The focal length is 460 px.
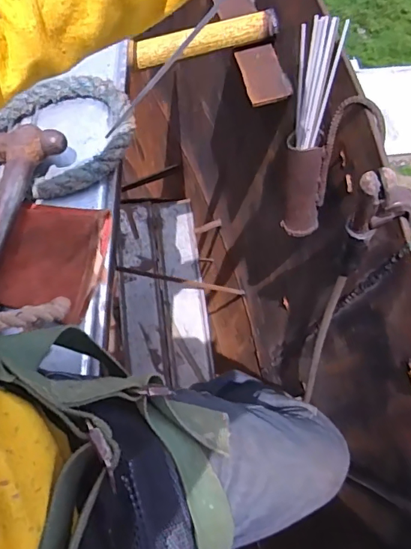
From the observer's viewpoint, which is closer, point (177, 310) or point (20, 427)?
point (20, 427)

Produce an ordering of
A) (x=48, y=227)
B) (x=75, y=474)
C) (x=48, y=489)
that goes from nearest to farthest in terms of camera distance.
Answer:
(x=48, y=489) < (x=75, y=474) < (x=48, y=227)

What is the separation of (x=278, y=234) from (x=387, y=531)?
896 millimetres

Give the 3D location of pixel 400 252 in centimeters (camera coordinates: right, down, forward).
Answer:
(24.3, -2.7, 56.8)

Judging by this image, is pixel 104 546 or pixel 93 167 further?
pixel 93 167

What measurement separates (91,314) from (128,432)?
22.7cm

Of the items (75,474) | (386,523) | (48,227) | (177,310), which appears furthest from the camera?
(177,310)

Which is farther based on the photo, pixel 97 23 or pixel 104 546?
pixel 104 546

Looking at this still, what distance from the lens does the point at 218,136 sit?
1.480 metres

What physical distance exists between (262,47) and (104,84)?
0.363m

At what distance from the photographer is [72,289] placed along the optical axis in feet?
1.862

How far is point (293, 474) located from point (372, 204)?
312 millimetres

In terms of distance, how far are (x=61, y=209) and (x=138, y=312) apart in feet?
3.489

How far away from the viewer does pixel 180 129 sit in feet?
6.251

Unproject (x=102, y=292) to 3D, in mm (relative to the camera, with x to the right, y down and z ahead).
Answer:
(-131, 22, 582)

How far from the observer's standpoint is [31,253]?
590 mm

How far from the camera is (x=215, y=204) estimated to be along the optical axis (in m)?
1.854

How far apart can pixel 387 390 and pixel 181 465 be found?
0.400m

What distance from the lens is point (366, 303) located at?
0.697 m

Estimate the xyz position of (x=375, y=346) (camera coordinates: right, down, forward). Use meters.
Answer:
(0.261, 0.110, 0.703)

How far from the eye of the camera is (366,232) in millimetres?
563

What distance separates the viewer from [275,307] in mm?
1329

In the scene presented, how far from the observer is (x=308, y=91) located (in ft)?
2.189
